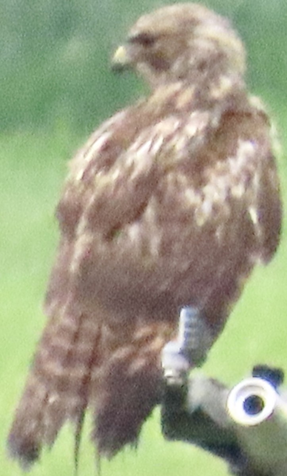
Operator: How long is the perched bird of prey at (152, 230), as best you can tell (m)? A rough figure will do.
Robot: 0.45
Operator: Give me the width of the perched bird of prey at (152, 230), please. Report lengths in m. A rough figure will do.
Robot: 0.19
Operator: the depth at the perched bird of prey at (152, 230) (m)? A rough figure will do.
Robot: 1.16
